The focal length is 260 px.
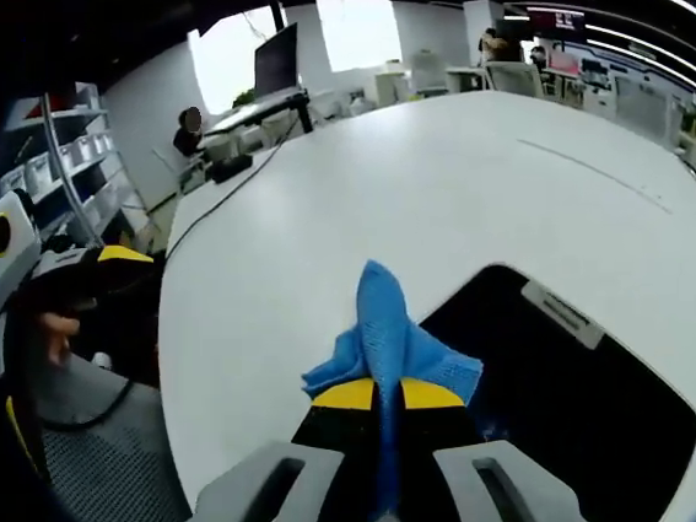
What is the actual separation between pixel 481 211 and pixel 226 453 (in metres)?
0.280

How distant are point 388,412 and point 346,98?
17.304 feet

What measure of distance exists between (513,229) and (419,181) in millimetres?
129

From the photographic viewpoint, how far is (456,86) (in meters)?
2.785

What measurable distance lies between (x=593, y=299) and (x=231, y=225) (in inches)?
15.44

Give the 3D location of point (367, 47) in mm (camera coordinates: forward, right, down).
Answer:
(3813, 246, -4200)

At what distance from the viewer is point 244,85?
11.053 ft

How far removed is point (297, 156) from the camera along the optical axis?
46.7 cm

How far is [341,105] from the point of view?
14.231 feet

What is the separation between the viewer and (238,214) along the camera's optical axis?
1.120 feet

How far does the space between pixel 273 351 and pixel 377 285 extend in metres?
0.090

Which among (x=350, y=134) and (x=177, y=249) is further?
(x=350, y=134)

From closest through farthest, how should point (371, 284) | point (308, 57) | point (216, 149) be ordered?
point (371, 284) → point (216, 149) → point (308, 57)

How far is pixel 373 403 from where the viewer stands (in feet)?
0.282

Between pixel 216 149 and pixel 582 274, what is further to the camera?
pixel 216 149

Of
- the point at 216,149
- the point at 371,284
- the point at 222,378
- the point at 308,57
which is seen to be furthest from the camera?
the point at 308,57

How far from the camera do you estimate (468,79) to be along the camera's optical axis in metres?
3.034

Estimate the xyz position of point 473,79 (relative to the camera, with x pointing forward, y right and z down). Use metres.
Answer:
(3.093, 1.938, -2.997)

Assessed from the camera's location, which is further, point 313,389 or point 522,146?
point 522,146

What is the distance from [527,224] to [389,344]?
177mm

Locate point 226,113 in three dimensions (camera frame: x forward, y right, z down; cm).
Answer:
(218.3, -131.1, -152.3)

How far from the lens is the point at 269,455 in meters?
0.053

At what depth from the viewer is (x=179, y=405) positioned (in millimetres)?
143
